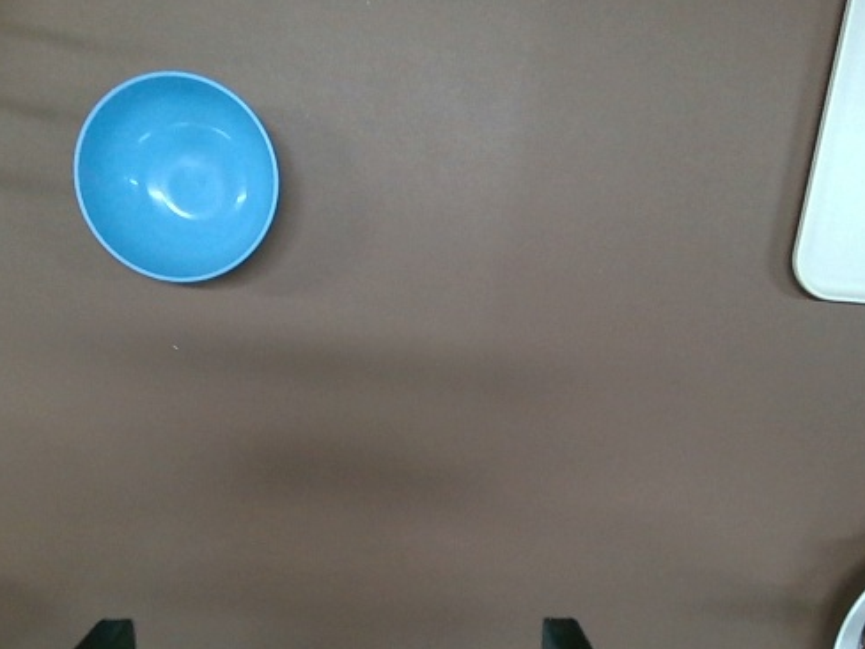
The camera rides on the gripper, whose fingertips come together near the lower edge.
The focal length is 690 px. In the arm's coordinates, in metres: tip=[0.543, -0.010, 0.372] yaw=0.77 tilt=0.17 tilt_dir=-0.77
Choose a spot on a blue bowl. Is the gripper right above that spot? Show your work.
Blue bowl: at (176, 178)
Going straight down, the gripper lands at: (368, 329)
Error right in the picture ≈ -0.136 m
Error up in the picture ≈ 0.114 m
Picture right, in the arm's axes = (cos(yaw), sin(yaw)) = (cos(0.77), sin(0.77)) = (0.718, 0.696)
Picture up, in the arm's axes = (-sin(yaw), cos(yaw)) = (-0.696, 0.718)
Move = error right * picture right + error up * picture up = -0.136 * (0.718, 0.696) + 0.114 * (-0.696, 0.718) = (-0.177, -0.013) m
Goal = tip + move = (0.543, -0.010) + (-0.177, -0.013) = (0.366, -0.023) m
Distance to move = sqrt((-0.177)^2 + (-0.013)^2) = 0.177 m
Lined up (within 0.02 m)? 0.177 >= 0.02, so no
